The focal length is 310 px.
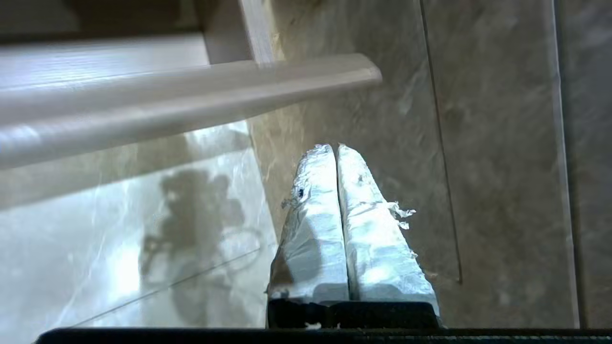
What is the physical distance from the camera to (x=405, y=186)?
276 millimetres

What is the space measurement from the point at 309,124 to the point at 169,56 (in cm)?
16.7

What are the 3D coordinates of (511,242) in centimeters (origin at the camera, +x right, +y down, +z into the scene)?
(14.1, 4.8, 21.5)

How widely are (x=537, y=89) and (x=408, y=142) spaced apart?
3.86 inches

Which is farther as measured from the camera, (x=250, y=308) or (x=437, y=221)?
(x=250, y=308)

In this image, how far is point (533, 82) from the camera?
0.583 feet

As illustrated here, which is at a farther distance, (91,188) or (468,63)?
(91,188)

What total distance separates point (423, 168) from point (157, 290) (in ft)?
1.472

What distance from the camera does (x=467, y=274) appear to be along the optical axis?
25.1cm

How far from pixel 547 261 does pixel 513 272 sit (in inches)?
1.01

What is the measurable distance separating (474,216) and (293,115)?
0.822ft

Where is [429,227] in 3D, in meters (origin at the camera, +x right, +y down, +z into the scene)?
(0.104, 0.046, 0.266)

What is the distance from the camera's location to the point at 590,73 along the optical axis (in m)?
0.158

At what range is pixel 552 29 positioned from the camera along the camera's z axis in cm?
16.5

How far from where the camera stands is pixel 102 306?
0.451 metres

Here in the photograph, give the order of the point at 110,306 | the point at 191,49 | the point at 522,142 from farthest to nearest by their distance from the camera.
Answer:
1. the point at 110,306
2. the point at 191,49
3. the point at 522,142

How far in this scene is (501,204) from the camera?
21.2 cm

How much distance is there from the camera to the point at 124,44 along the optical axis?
284mm

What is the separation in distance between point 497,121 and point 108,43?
1.066 feet

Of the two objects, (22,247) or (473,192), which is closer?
(473,192)

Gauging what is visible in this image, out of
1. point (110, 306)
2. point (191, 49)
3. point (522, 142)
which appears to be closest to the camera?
point (522, 142)

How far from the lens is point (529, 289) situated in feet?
0.707

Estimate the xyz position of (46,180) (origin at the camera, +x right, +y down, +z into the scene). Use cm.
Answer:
(-35.2, 0.9, 41.2)
